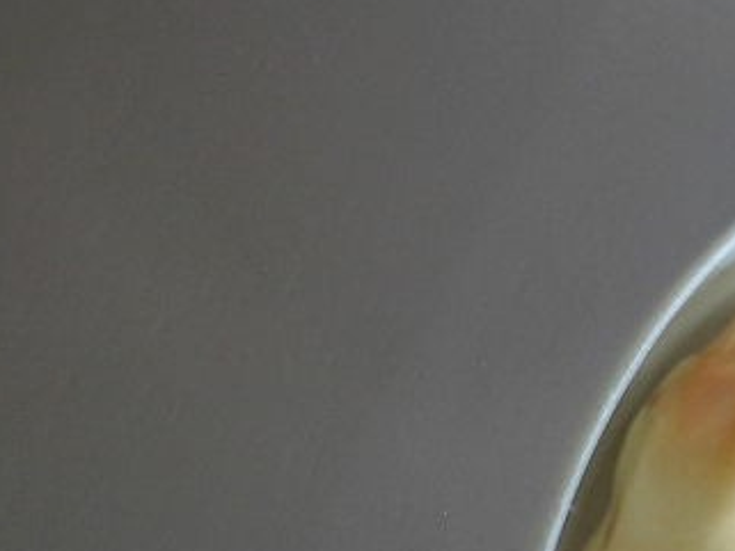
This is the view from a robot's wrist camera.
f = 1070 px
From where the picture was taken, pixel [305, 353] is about 37 cm away.
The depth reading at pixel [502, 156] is 38 cm.
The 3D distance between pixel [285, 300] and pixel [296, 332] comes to 1 cm.
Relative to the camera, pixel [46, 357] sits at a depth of 35 cm.
